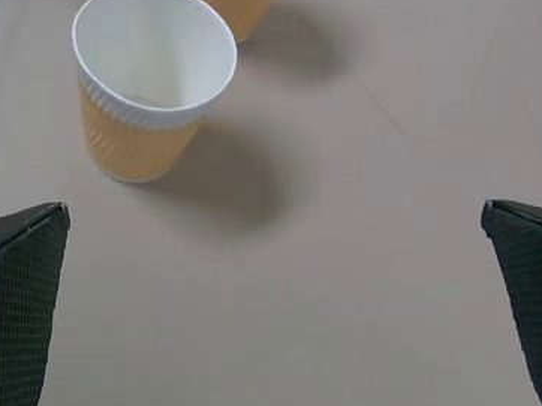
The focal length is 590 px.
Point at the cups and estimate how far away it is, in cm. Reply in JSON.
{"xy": [156, 77], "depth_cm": 33.0}
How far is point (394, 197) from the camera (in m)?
0.358
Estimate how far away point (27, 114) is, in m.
0.321
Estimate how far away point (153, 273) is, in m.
0.294
